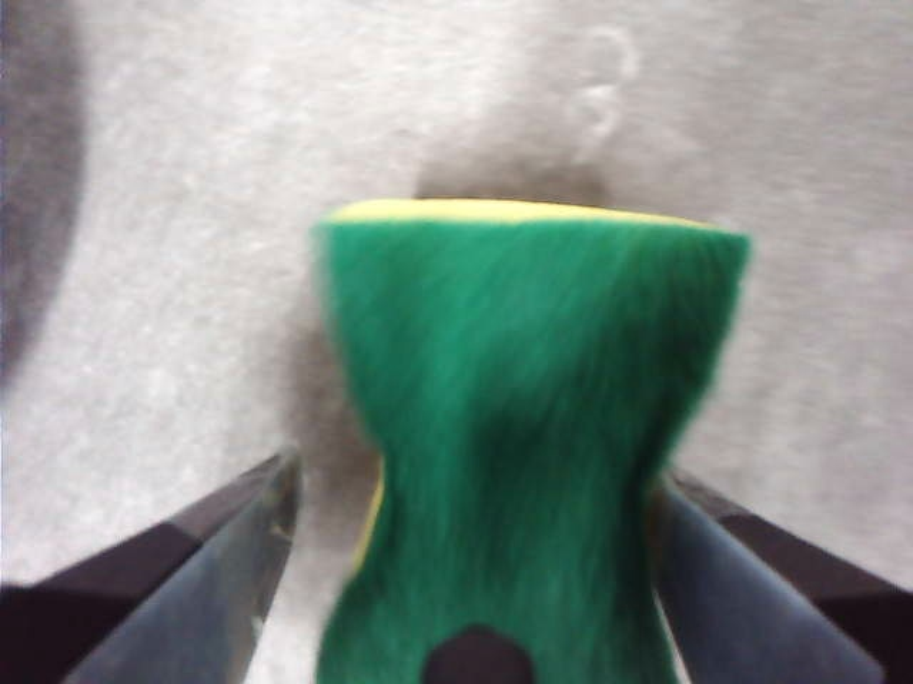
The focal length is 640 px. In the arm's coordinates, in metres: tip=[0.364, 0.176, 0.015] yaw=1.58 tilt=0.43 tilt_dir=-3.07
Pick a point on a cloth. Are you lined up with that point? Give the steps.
Cloth: pixel (528, 429)
Where the gripper would land: (467, 464)
Gap right in the picture ~ 0.010 m
Gap up in the picture ~ 0.010 m
Picture right, in the arm's axes = (cos(yaw), sin(yaw)) = (cos(1.58), sin(1.58)) = (-0.009, 1.000)
Picture up, in the arm's axes = (-sin(yaw), cos(yaw)) = (-1.000, -0.009)
Move = gap right * picture right + gap up * picture up = 0.010 * (-0.009, 1.000) + 0.010 * (-1.000, -0.009) = (-0.010, 0.010) m
Target = tip + move = (0.364, 0.176) + (-0.010, 0.010) = (0.354, 0.186) m
Distance to move = sqrt((-0.010)**2 + 0.010**2) = 0.014 m
Lined up (within 0.02 m)? 0.014 < 0.02, so yes
